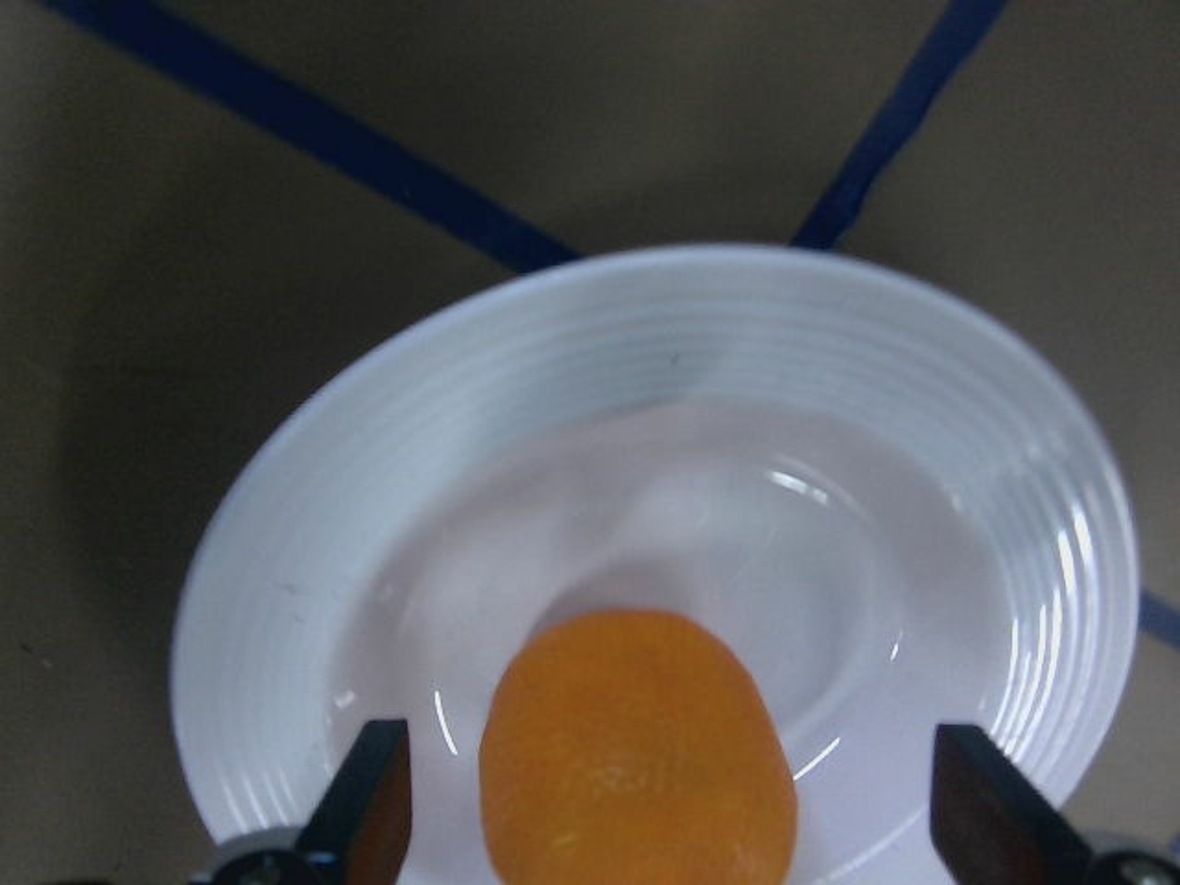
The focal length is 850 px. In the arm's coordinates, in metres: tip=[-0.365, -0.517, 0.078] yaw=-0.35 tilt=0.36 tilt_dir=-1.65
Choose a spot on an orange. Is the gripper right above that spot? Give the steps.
Orange: pixel (633, 766)
Spot straight below the gripper: (613, 544)
Gap right in the image ≈ -0.003 m
Gap up in the image ≈ -0.024 m
Image right, in the arm's axes = (cos(yaw), sin(yaw)) = (cos(-0.35), sin(-0.35)) = (0.939, -0.343)
Image up, in the arm's axes = (-sin(yaw), cos(yaw)) = (0.343, 0.939)
Move = gap right × image right + gap up × image up = -0.003 × (0.939, -0.343) + (-0.024) × (0.343, 0.939) = (-0.011, -0.022) m
Goal = tip + move = (-0.365, -0.517) + (-0.011, -0.022) = (-0.376, -0.539) m
Length of the move = √((-0.011)² + (-0.022)²) = 0.025 m
Lined up (within 0.02 m)? 0.025 ≥ 0.02, so no
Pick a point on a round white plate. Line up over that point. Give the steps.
Round white plate: pixel (784, 447)
Spot straight below the gripper: (613, 544)
Gap right in the image ≈ 0.039 m
Gap up in the image ≈ 0.032 m
Image right, in the arm's axes = (cos(yaw), sin(yaw)) = (cos(-0.35), sin(-0.35)) = (0.939, -0.343)
Image up, in the arm's axes = (-sin(yaw), cos(yaw)) = (0.343, 0.939)
Move = gap right × image right + gap up × image up = 0.039 × (0.939, -0.343) + 0.032 × (0.343, 0.939) = (0.048, 0.017) m
Goal = tip + move = (-0.365, -0.517) + (0.048, 0.017) = (-0.317, -0.500) m
Length of the move = √(0.048² + 0.017²) = 0.051 m
Already lined up (within 0.02 m)? 0.051 ≥ 0.02, so no
